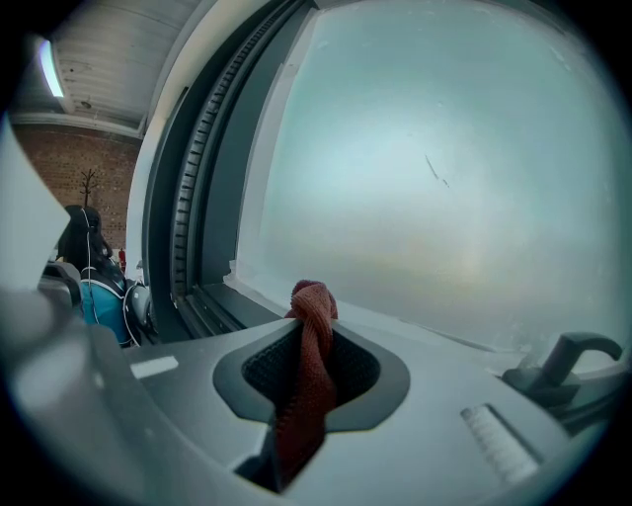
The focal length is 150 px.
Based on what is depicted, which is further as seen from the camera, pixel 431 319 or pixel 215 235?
pixel 215 235

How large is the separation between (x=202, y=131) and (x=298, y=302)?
0.230 metres

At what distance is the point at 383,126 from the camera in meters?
0.106

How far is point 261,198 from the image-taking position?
0.181 m

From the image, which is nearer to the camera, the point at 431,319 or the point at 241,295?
the point at 431,319

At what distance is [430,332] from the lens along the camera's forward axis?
0.308ft

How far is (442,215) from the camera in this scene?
0.090 m

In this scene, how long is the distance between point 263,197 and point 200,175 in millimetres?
86

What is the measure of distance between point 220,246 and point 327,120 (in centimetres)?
20.7

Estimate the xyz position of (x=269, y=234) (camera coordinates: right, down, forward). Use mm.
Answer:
(-56, -17, 175)

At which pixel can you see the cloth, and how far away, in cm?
(308,369), 8.1 cm

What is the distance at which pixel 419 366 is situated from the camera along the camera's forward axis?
0.108 m

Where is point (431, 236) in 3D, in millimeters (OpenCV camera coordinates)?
(87, -9, 96)

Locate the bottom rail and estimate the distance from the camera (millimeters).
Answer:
(225,307), 144 millimeters

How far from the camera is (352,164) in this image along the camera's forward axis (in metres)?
0.124

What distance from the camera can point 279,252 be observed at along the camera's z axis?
16.7 centimetres

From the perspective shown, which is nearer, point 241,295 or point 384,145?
point 384,145

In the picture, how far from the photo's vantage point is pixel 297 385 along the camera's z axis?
8.0cm

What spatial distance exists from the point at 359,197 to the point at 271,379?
144 millimetres
